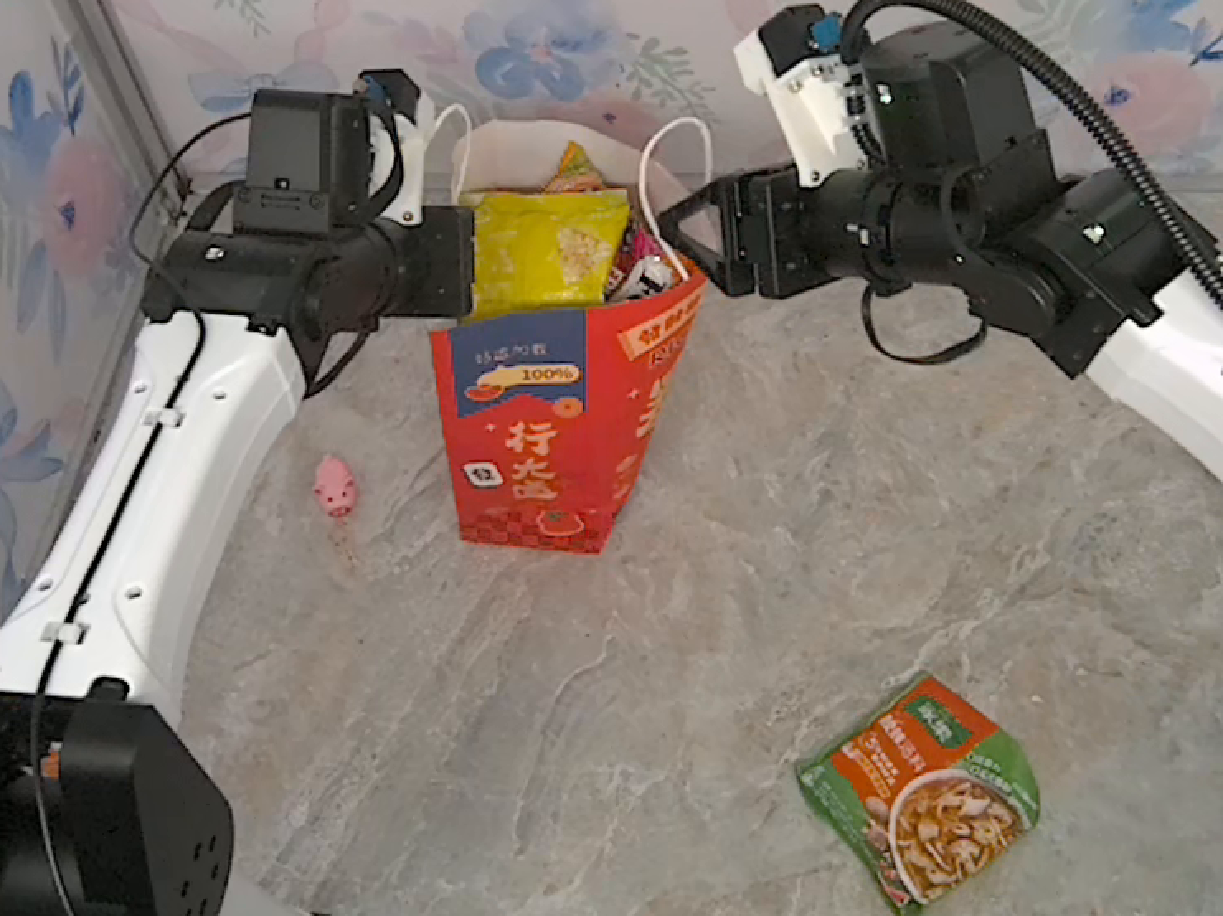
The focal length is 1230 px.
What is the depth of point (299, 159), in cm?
61.4
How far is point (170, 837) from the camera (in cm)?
44.0
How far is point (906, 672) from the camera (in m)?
0.916
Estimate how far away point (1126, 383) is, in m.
0.526
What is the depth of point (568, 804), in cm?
85.7
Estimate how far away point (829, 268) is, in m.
0.650
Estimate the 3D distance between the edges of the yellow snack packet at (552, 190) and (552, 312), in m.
0.088
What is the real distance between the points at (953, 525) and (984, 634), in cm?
9.5
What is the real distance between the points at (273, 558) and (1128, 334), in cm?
71.3
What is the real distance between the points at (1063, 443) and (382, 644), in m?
0.581
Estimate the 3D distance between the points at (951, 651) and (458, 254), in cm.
48.5
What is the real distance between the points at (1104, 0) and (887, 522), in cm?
51.5
